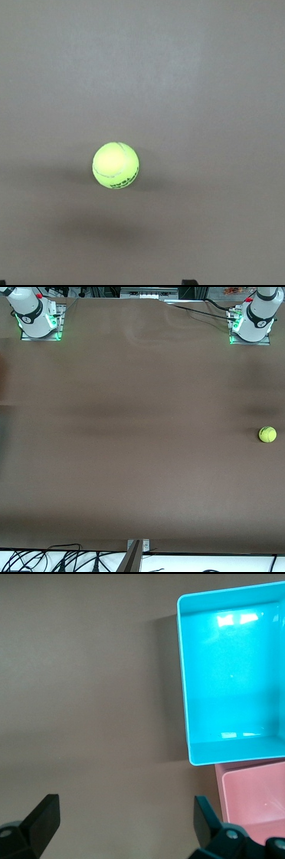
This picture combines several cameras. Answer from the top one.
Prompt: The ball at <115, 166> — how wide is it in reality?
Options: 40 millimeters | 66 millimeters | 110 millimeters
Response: 66 millimeters

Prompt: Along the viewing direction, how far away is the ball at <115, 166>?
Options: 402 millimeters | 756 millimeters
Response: 402 millimeters

